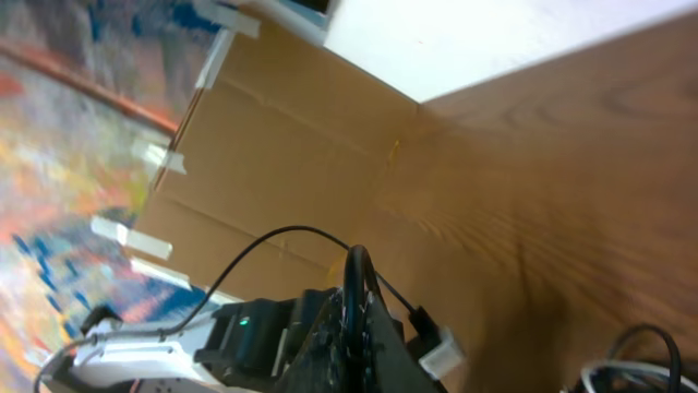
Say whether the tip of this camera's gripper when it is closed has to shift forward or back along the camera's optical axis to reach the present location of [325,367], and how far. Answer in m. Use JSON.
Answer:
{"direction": "back", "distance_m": 0.031}

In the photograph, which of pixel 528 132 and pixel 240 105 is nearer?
pixel 528 132

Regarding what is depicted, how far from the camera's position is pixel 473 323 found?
47.2cm

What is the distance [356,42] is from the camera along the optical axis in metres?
0.924

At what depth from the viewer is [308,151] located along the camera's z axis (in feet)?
3.581

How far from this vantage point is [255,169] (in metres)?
1.072

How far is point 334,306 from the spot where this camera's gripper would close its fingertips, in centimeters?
0.9

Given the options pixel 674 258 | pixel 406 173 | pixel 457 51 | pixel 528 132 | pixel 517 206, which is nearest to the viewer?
pixel 674 258

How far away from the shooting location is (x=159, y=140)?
102.6 centimetres

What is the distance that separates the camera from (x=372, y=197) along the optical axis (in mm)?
1144

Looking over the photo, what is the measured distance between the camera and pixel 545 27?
516 mm

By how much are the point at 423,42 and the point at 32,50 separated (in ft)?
3.405

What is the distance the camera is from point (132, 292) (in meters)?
1.060

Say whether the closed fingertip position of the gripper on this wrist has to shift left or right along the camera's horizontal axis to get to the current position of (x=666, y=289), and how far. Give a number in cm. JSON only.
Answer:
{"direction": "right", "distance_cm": 26.4}

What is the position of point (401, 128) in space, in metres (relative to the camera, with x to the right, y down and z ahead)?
(0.180, -0.214, 1.135)

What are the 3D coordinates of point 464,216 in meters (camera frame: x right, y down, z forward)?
(0.204, 0.037, 0.609)

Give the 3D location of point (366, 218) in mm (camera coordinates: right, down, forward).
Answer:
(65, 73, 1093)

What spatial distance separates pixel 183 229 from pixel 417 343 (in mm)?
896

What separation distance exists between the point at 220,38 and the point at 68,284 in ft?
2.777

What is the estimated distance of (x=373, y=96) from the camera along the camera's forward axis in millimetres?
1104

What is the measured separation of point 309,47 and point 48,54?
2.336ft

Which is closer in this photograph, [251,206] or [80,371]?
[80,371]

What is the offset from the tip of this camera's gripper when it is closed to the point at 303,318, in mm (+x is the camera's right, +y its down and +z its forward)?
(-37, 73, 216)

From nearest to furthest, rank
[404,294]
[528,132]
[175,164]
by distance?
[528,132], [404,294], [175,164]

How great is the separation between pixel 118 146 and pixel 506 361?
42.75 inches

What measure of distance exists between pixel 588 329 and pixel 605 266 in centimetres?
6.3

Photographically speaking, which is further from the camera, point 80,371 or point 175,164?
point 175,164
